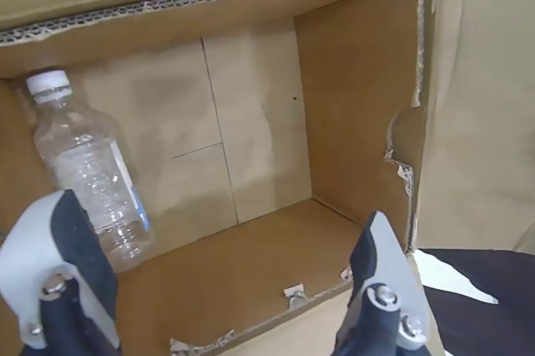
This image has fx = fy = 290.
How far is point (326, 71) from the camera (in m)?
0.293
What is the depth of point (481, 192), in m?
0.228
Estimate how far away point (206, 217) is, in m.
0.347
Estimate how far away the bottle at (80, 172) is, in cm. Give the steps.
Actual size ≈ 6.1 cm
Edges: (55, 182), (122, 156)
Size in the image = √((122 - 55)² + (182 - 156)²) = 72 px
Depth = focal length × actual size / size in the image = 290 × 6.1 / 72 = 24.6 cm
